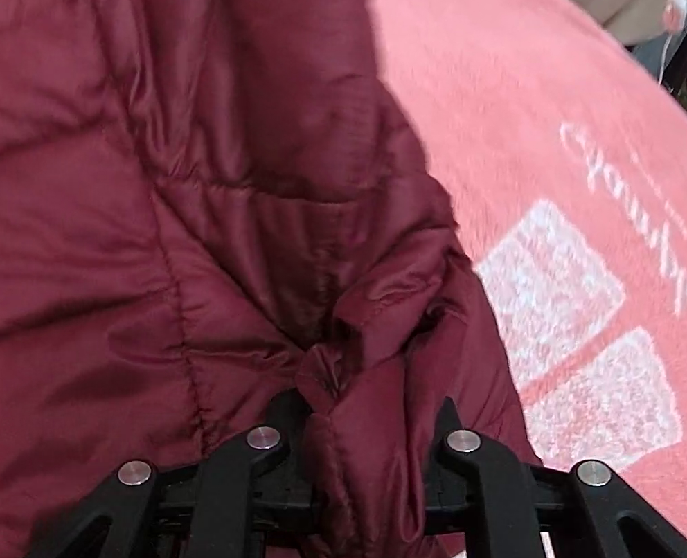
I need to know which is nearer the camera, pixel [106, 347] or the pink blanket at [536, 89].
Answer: pixel [106, 347]
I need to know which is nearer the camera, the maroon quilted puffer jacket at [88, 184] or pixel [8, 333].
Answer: pixel [8, 333]
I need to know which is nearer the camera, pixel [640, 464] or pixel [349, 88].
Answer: pixel [349, 88]
